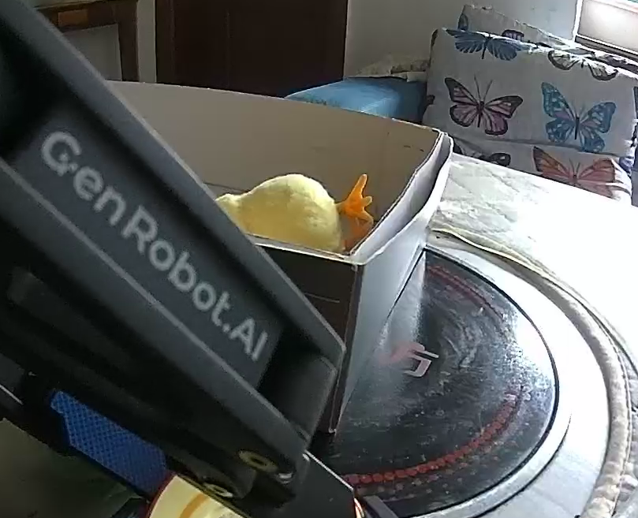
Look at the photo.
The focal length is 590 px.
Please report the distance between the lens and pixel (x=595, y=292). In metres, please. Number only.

0.313

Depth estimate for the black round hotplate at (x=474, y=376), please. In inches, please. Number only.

9.3

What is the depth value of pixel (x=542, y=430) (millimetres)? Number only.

210

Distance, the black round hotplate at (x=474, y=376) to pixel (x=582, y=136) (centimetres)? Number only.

133.8

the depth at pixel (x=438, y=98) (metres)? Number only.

1.528

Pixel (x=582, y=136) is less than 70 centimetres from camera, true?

nope

